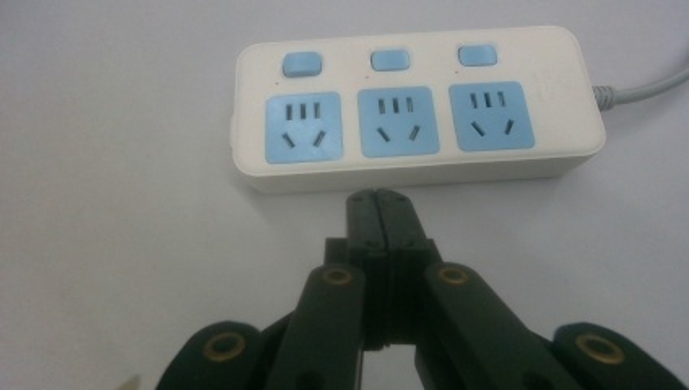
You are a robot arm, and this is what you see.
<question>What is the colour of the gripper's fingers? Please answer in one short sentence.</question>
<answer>The gripper's fingers are black.</answer>
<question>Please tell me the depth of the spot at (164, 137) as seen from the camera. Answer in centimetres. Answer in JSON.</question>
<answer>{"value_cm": 19.0}</answer>
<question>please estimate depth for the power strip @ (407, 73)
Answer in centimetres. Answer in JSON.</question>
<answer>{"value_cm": 16.6}</answer>
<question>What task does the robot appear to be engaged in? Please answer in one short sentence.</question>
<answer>The gripper appears to be approaching a power strip, possibly to interact with it.</answer>
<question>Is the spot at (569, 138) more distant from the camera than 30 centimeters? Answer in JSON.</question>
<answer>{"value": false}</answer>
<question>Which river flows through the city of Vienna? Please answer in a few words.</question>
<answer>The Danube River</answer>
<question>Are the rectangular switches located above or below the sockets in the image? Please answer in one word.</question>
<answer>Above</answer>
